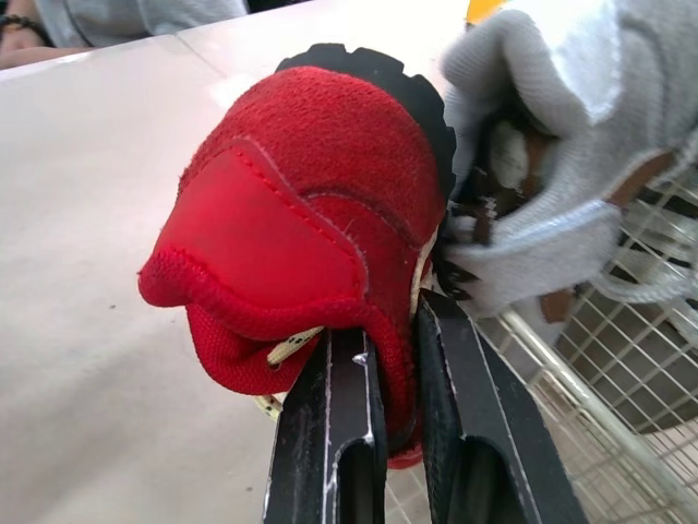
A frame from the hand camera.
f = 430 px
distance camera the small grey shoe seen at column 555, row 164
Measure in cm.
It's 10.2 cm away.
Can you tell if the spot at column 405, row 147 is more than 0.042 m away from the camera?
Yes.
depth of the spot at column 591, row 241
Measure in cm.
Close to 10.5 cm.
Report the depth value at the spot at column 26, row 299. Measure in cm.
That's 29.1 cm.
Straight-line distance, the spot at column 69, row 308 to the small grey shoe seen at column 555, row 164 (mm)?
Straight line: 308 mm.
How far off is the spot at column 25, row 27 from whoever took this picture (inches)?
About 28.9 in.
